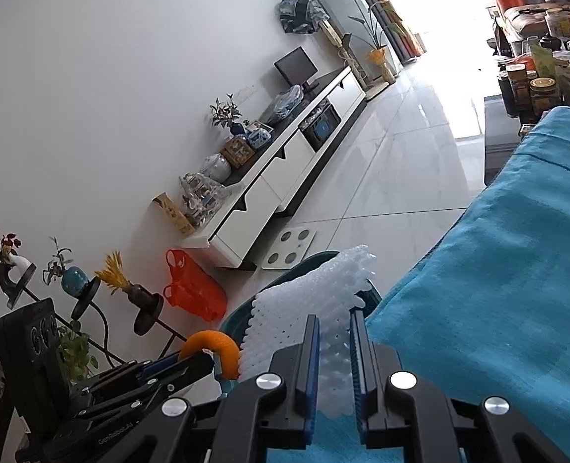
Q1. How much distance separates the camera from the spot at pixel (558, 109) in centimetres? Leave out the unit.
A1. 19.2

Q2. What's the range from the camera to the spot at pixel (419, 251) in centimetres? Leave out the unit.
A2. 109.0

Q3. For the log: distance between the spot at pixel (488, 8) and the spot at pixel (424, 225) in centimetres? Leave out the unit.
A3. 311.5

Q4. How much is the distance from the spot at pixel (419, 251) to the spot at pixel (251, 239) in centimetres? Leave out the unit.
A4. 91.3

